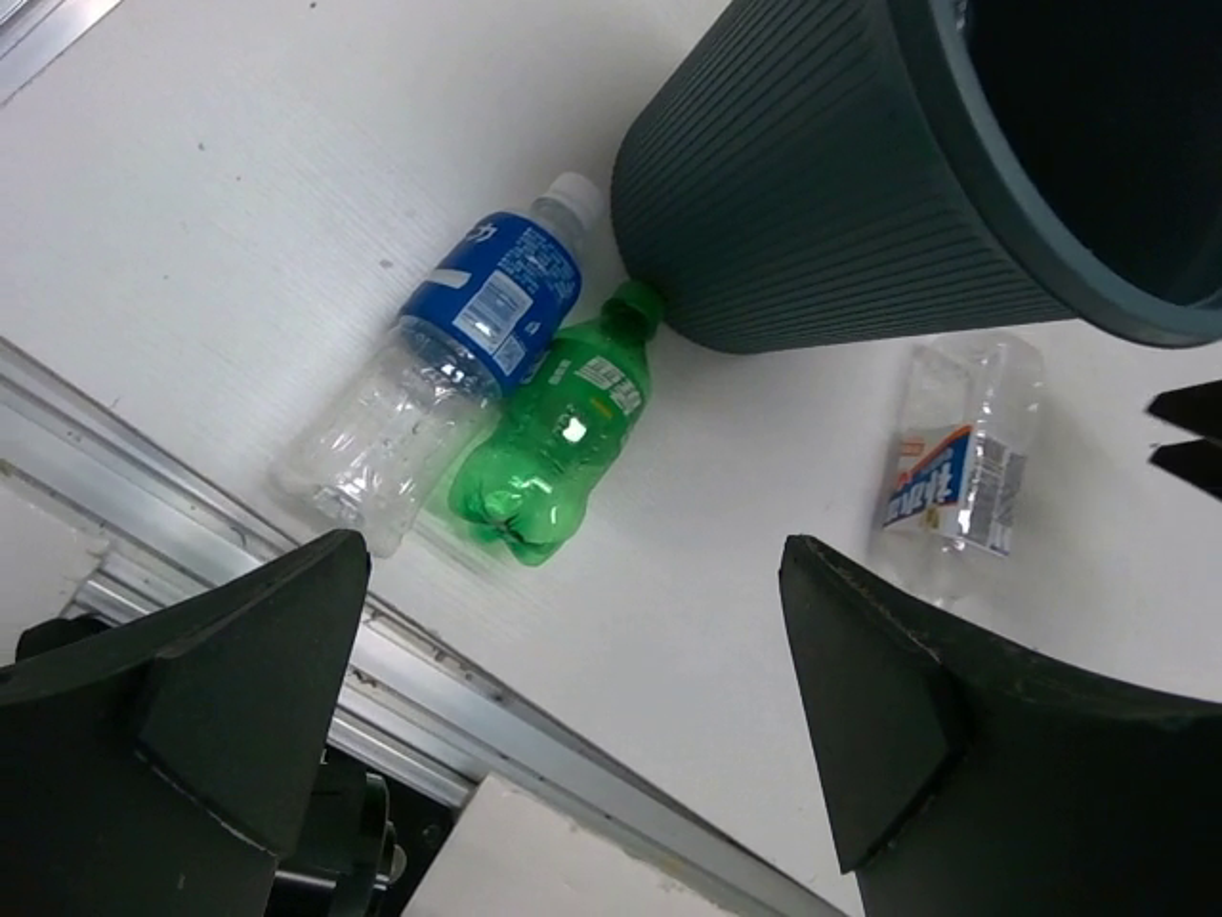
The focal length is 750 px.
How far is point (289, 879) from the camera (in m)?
0.223
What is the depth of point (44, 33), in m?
0.317
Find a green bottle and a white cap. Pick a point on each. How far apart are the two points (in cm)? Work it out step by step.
Green bottle: pixel (524, 486), depth ~ 33.8 cm
White cap: pixel (569, 190), depth ~ 37.0 cm
Gap across the image ~ 14.7 cm
Depth gap = 37.0 - 33.8 = 3.2 cm
Straight-line distance = sqrt(gap across the image**2 + depth gap**2) = sqrt(14.7**2 + 3.2**2) = 15.0 cm
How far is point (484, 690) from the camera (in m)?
0.390
